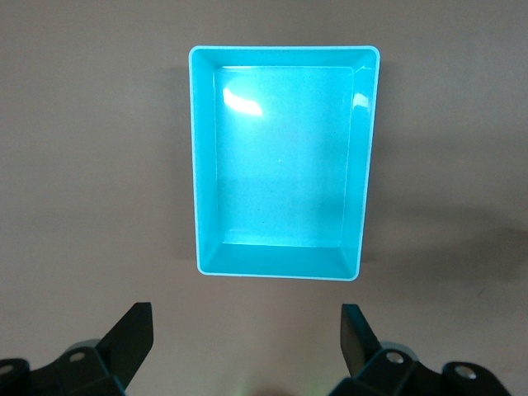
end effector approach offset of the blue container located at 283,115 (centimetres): 36.6
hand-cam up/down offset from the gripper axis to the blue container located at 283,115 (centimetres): 17.0 up
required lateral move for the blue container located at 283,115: right
